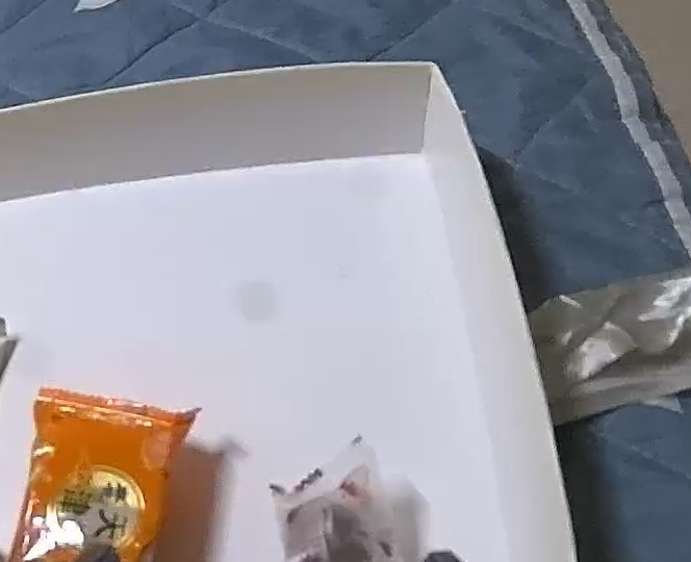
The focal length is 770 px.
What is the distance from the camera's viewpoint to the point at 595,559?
0.789 feet

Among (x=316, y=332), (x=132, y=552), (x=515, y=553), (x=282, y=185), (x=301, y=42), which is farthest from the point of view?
(x=301, y=42)

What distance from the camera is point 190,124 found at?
33.3 centimetres

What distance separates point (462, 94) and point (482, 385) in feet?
0.562

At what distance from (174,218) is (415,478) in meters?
0.155

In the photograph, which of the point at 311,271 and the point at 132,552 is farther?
the point at 311,271

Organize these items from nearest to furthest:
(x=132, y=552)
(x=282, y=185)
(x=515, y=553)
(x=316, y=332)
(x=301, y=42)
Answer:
(x=132, y=552), (x=515, y=553), (x=316, y=332), (x=282, y=185), (x=301, y=42)

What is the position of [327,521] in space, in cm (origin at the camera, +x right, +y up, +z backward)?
(-0.5, -7.1, -22.3)

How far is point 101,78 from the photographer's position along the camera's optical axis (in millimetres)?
395

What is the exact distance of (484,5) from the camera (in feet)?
1.412

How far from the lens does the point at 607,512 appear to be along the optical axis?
0.251 meters

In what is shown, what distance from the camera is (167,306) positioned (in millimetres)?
305

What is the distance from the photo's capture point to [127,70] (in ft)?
1.305

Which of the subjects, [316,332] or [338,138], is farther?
[338,138]

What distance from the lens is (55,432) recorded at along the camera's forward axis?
23.7 cm

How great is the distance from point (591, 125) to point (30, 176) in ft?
0.894

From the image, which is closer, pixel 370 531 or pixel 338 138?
pixel 370 531

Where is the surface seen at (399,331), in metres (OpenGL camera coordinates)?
(0.021, -0.019, -0.298)

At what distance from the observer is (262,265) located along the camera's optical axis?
31.7 centimetres

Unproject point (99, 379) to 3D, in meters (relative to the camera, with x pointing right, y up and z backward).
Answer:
(-0.094, -0.036, -0.285)

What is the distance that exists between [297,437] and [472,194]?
0.111m

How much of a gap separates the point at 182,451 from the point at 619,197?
8.90 inches
